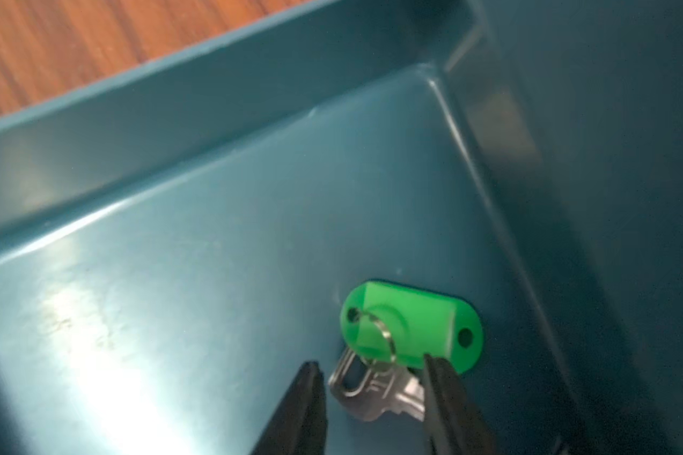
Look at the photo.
Lengthwise, the green-tagged key seen at [401, 323] comes in at around 51 mm.
The camera's distance to the green-tagged key seen at [401, 323] comes out to 123 mm.
